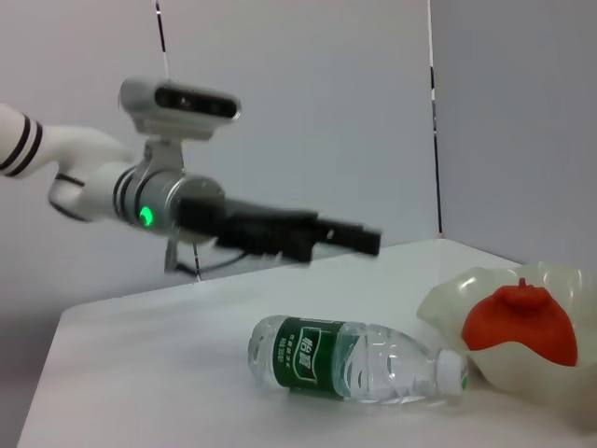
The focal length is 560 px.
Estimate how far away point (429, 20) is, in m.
0.869
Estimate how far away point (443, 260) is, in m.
0.820
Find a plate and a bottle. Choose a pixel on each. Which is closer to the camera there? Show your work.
Plate: at (466, 299), depth ≈ 55.0 cm
Bottle: at (354, 358), depth ≈ 44.4 cm
Depths: 44.4 < 55.0
Closer: bottle
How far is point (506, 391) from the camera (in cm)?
45.2
